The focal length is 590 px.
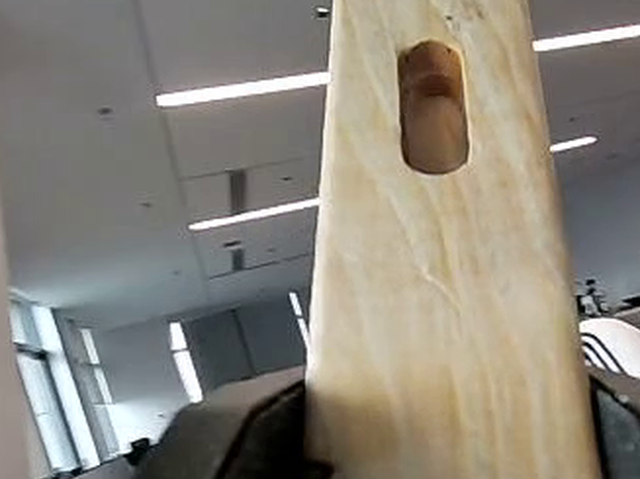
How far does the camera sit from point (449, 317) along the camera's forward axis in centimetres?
8.0

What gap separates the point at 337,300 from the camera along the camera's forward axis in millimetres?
85

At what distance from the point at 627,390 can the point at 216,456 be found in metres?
0.052

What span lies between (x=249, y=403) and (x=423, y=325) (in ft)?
0.083

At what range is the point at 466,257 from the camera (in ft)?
0.275

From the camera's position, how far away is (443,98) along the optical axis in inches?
4.24

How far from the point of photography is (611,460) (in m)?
0.065

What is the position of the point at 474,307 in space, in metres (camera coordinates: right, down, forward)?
(0.021, 0.009, 0.080)

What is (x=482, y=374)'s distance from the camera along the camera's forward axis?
0.248 ft

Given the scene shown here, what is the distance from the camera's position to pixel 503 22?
0.352 feet

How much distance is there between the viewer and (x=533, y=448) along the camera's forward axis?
0.226 feet

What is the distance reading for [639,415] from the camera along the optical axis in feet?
0.199

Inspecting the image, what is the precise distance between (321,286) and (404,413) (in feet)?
0.073

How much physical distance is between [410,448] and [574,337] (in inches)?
1.09

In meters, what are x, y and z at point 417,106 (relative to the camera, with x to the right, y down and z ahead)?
(0.017, -0.023, 0.107)

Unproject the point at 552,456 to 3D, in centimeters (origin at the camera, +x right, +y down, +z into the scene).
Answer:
(2.9, 2.7, 6.8)

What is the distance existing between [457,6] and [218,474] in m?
0.089

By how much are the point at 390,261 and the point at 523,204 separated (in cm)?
2.2
